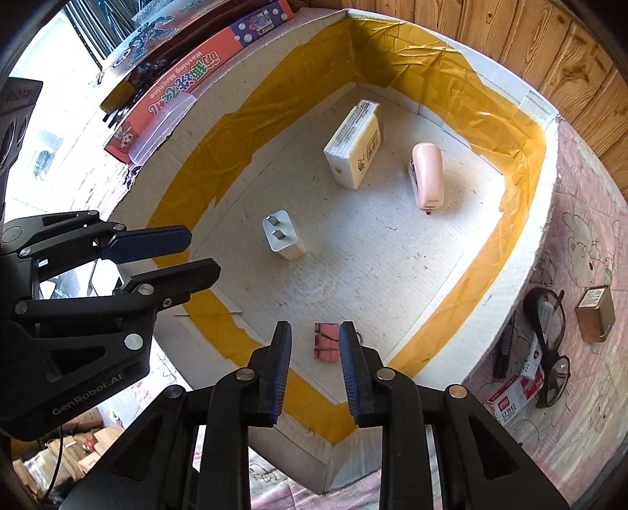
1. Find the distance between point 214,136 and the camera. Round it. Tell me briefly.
7 inches or so.
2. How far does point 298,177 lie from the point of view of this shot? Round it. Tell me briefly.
Roughly 9 inches from the viewpoint.
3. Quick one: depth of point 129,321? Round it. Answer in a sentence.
I'd say 3 inches.
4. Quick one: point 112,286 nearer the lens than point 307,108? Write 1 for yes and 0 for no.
0
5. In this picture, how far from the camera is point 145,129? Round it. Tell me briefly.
Close to 11 inches.
